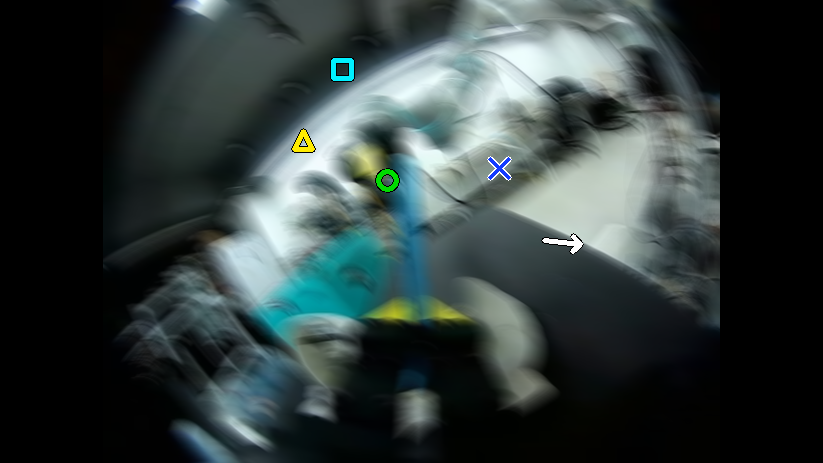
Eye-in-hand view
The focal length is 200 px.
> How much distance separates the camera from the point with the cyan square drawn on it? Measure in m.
about 2.35 m
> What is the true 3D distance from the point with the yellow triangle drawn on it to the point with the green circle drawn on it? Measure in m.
about 1.62 m
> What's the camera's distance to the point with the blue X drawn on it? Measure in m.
about 3.07 m
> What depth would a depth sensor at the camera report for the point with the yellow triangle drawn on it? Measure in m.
about 2.69 m
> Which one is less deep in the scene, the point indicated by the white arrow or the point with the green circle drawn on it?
the point indicated by the white arrow
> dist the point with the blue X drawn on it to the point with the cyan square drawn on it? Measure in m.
about 3.06 m
